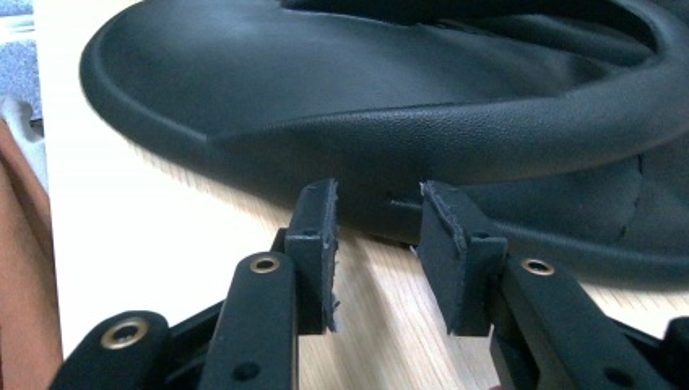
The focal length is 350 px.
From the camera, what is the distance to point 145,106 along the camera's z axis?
6.35 inches

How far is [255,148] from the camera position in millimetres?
118

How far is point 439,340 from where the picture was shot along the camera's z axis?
0.391ft

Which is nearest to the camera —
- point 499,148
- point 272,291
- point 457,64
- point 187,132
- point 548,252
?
point 272,291

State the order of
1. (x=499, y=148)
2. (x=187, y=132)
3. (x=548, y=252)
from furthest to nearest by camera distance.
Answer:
(x=187, y=132)
(x=548, y=252)
(x=499, y=148)

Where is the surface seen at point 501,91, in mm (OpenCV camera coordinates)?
(81, -53, 182)

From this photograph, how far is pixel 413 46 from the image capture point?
0.663 feet

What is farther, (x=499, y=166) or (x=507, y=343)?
(x=499, y=166)

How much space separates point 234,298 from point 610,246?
0.122 m

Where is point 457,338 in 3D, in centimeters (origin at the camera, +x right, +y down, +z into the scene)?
(3.9, 4.9, 12.0)

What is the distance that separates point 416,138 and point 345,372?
75 millimetres

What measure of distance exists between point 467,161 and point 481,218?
0.023 metres

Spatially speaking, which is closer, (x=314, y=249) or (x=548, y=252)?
(x=314, y=249)

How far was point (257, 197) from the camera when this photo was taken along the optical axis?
14.5cm

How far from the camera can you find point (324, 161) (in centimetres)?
10.7

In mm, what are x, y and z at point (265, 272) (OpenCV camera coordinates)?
(-15, 15, 67)

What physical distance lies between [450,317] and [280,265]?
0.133 ft

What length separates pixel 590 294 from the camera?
0.399 ft

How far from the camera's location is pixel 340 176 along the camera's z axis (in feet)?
0.358

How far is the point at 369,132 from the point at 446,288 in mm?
45

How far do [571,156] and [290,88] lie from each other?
12.8 cm

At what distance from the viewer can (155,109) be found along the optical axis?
0.538 ft

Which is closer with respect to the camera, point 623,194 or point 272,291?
point 272,291
